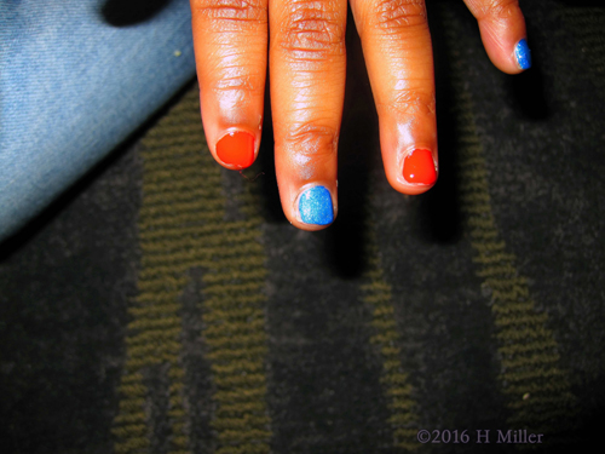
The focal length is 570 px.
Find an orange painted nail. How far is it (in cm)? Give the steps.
Location: (236, 149)
Edge pixels: (217, 144), (253, 153)
Apparent size = sqrt((253 - 217)^2 + (153 - 144)^2) = 37 px
Real size ≈ 1.0 cm
Distance = focal length * real size / apparent size = 570 * 1.0 / 37 = 15.4 cm
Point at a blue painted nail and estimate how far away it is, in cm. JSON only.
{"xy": [316, 206], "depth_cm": 15.5}
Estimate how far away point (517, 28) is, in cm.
17.4
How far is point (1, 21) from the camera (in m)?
0.18
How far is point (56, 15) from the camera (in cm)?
19.0
